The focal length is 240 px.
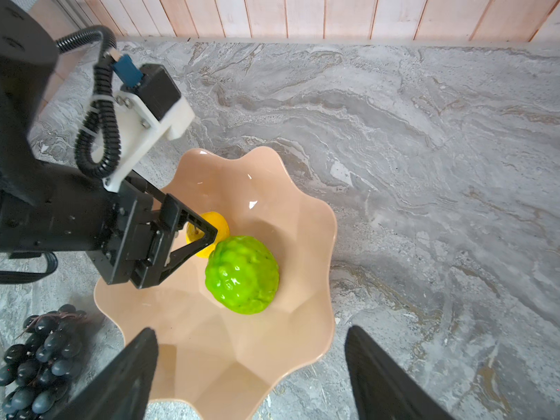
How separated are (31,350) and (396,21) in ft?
2.092

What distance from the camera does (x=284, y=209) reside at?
260 millimetres

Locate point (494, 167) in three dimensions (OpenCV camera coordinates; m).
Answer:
(0.227, -0.043, 0.287)

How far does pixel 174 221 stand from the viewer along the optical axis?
0.165 meters

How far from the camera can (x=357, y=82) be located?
359 mm

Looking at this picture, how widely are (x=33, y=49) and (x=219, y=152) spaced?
270 mm

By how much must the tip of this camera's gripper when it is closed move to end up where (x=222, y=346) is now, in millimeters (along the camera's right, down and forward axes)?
(-47, 82, 143)

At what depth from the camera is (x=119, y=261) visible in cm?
14.8

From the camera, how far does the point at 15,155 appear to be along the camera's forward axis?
0.308 feet

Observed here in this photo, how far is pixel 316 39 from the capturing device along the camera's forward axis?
0.439 metres

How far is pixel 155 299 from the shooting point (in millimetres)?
256

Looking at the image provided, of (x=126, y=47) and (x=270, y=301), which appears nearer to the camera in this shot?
(x=270, y=301)

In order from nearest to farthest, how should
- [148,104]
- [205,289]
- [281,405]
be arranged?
[148,104] → [281,405] → [205,289]

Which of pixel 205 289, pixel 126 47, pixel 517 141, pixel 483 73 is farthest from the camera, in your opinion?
pixel 126 47

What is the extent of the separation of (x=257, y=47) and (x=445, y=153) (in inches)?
13.38

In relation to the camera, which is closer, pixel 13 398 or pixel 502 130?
pixel 13 398

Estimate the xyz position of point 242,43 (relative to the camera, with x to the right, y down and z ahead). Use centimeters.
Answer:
(-7.4, -29.8, 43.6)

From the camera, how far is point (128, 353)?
0.239 ft

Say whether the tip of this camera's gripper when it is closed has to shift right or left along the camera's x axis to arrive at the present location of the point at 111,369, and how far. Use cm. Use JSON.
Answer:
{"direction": "left", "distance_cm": 3.7}

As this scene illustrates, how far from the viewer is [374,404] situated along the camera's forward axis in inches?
3.25

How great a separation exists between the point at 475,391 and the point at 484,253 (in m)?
0.114

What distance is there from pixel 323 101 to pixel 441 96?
14.4 centimetres

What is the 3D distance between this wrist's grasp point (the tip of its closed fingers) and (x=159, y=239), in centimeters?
10.3

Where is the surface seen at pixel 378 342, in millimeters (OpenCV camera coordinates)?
(91, 118, 241)

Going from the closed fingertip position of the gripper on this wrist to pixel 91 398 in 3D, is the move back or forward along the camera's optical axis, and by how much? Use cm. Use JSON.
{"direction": "back", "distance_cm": 3.8}

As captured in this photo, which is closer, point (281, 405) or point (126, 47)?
point (281, 405)

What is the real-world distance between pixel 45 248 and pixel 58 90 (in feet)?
2.019
